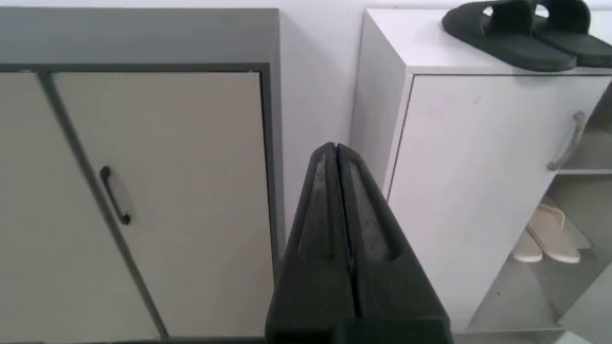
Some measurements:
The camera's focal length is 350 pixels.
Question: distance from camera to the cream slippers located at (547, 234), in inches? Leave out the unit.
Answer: 26.9

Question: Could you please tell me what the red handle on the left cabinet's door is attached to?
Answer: The handle is black, not red; it's attached to a pale door panel.

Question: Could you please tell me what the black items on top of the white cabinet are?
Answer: A pair of slippers

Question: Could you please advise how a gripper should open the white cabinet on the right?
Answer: Grip the door's metal handle gently and pull it slowly, letting the door swing on its hinges.

